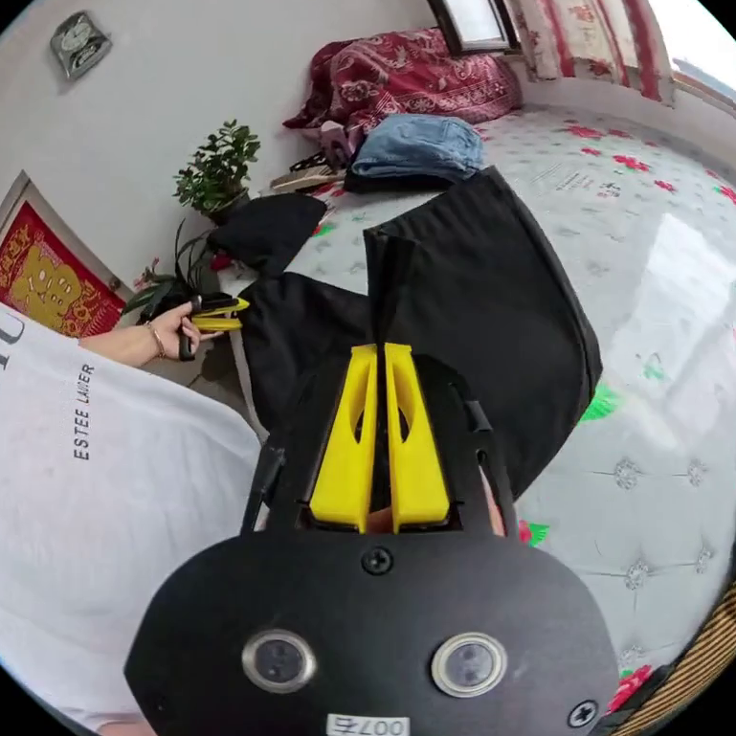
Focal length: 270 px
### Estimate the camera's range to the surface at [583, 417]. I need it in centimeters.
28.3

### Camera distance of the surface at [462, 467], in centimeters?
6.9

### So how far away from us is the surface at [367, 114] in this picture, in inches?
37.4

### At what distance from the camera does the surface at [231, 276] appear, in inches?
34.3

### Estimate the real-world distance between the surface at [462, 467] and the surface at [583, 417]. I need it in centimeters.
33.5

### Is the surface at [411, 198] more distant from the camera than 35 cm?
yes

